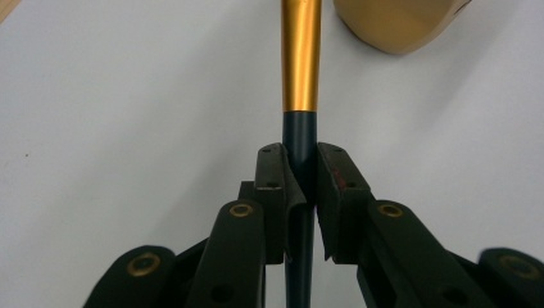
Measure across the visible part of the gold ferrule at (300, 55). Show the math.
True size ≈ 1.1 cm
Edge pixels: (282, 55), (318, 55)
Size in the image = 318 - 282 = 36 px
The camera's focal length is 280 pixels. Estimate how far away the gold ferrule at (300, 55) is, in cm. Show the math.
Depth = focal length * true size / size in the image = 280 * 1.1 / 36 = 8.6 cm
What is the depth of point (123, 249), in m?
0.16
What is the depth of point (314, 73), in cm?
8.8
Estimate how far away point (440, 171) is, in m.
0.16
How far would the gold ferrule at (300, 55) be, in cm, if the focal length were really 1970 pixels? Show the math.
Depth = focal length * true size / size in the image = 1970 * 1.1 / 36 = 60.2 cm
